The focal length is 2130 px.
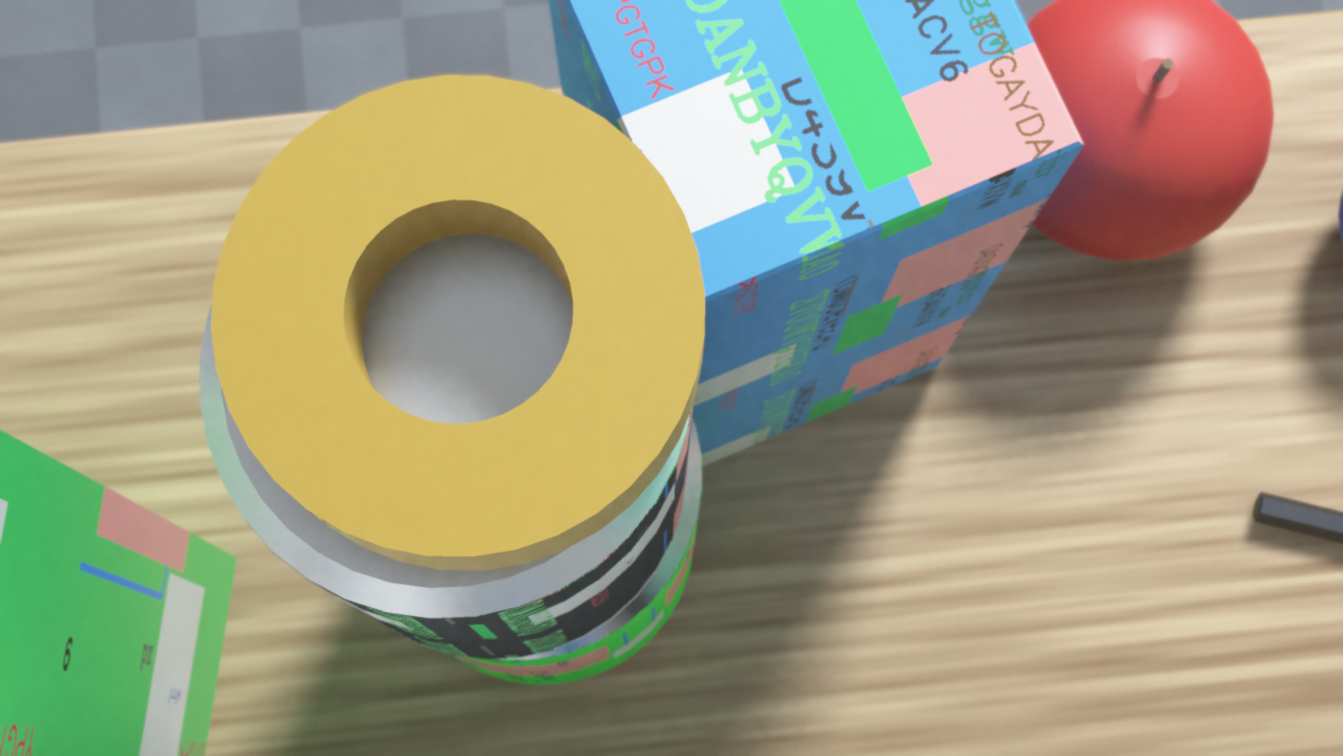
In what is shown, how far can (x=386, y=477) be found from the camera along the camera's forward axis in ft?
0.959

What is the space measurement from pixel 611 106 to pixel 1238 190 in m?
0.207

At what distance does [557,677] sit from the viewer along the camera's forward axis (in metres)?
0.493

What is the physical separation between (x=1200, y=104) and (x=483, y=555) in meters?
0.261

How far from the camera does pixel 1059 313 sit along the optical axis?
54.2cm

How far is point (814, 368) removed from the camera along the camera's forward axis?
460 mm

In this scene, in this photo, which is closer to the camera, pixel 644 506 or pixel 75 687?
pixel 644 506

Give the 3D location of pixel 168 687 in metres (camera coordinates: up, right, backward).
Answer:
(-0.069, -0.112, -0.473)

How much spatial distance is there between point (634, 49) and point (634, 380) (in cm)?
8.1

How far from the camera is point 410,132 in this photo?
0.302 meters

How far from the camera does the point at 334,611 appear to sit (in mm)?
527

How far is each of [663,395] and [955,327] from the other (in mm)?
205

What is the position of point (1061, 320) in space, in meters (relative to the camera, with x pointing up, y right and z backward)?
(0.015, 0.099, -0.542)

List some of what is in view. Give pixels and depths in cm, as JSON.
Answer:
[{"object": "box", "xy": [827, 178], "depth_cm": 35.0}]

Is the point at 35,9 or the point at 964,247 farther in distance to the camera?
the point at 35,9

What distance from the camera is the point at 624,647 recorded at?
0.477 meters

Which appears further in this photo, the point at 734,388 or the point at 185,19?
the point at 185,19

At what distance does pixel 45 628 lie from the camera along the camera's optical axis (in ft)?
1.234
